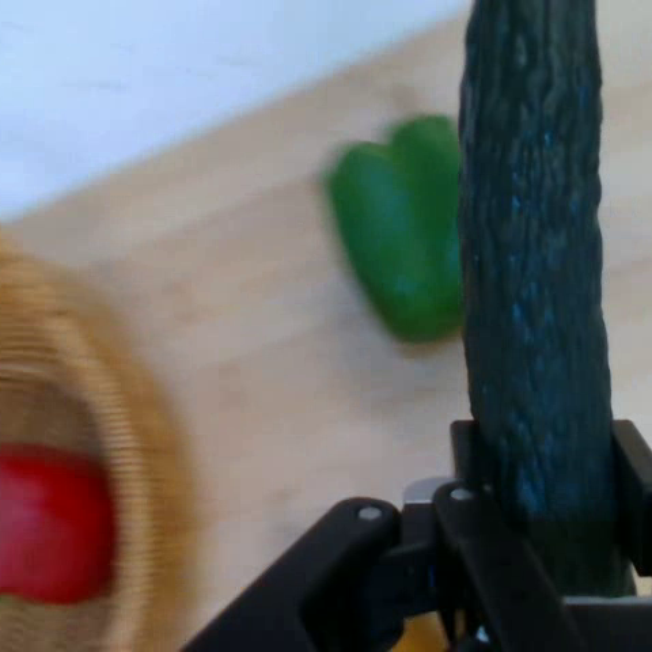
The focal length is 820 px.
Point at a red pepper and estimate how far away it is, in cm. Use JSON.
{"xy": [26, 522], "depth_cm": 34.8}
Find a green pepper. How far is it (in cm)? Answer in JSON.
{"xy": [400, 245], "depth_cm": 30.3}
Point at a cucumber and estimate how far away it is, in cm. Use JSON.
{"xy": [535, 272], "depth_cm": 14.8}
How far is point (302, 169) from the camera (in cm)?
41.4
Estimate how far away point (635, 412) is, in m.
0.349
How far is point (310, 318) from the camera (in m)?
0.399
